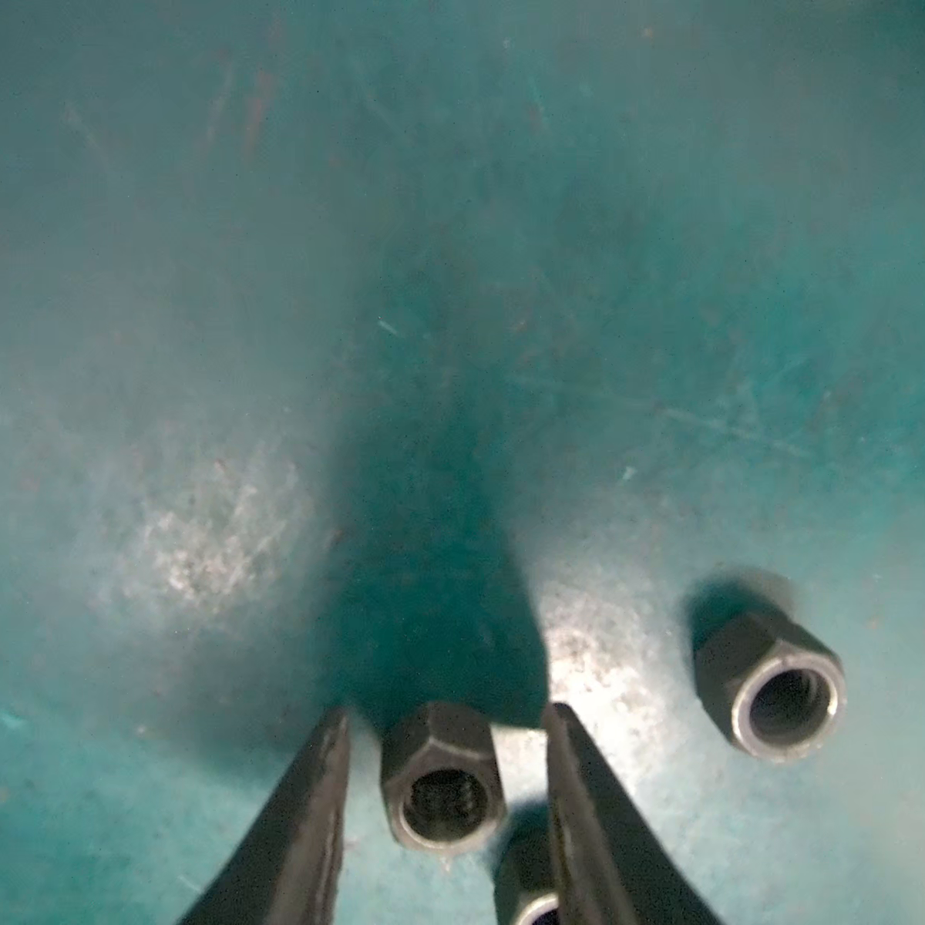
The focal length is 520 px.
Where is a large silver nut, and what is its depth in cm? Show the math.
Pixel: (440, 768)
Opposite edges: (382, 789), (497, 767)
Size in pixels = √((497 - 382)² + (789 - 767)²) = 117 px
Physical size ≈ 2.0 cm
Distance from the camera = focal length × physical size / size in pixels = 520 × 2.0 / 117 = 8.9 cm
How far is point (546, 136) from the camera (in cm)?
7.9
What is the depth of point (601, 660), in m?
0.10
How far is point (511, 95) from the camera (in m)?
0.08
